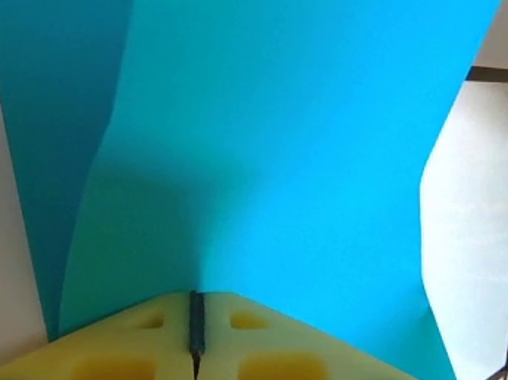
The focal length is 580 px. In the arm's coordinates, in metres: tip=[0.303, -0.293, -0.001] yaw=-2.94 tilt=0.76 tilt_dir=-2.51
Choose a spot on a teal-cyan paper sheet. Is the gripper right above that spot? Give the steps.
Teal-cyan paper sheet: pixel (229, 87)
Going straight down, the gripper lands at: (195, 320)
Offset right in the picture ≈ -0.006 m (as if seen from straight overhead; perspective puts the point's pixel right of the landing spot)
Offset up in the picture ≈ 0.040 m
Picture right, in the arm's axes = (cos(yaw), sin(yaw)) = (cos(-2.94), sin(-2.94)) = (-0.980, -0.200)
Picture up, in the arm's axes = (-sin(yaw), cos(yaw)) = (0.200, -0.980)
Move = offset right × picture right + offset up × picture up = -0.006 × (-0.980, -0.200) + 0.040 × (0.200, -0.980) = (0.014, -0.038) m
Target = tip + move = (0.303, -0.293) + (0.014, -0.038) = (0.317, -0.331) m
Distance to move = √(0.014² + (-0.038)²) = 0.040 m
Lined up (within 0.02 m)? 0.040 ≥ 0.02, so no
